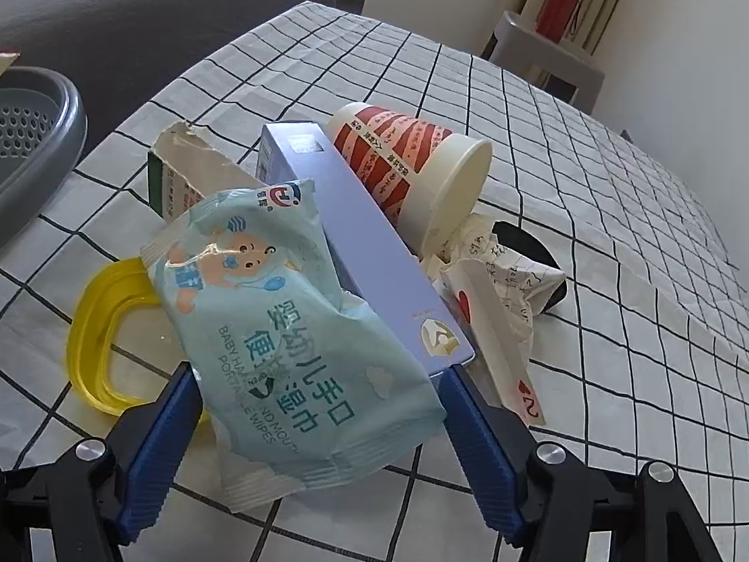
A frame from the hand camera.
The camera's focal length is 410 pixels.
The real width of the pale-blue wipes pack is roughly 52 millimeters.
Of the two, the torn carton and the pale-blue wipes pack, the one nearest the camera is the pale-blue wipes pack.
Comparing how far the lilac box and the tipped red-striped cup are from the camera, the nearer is the lilac box.
